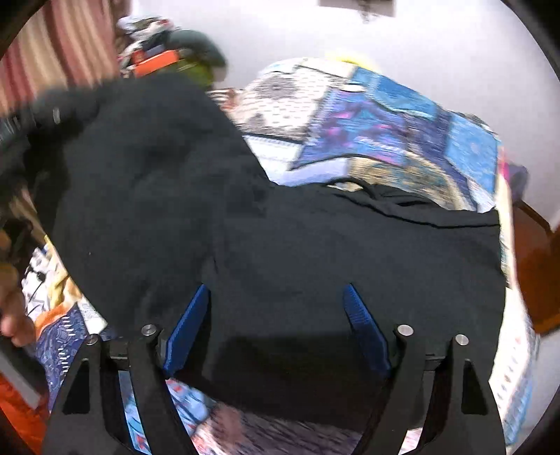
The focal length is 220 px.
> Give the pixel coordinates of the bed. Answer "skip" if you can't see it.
(402, 139)
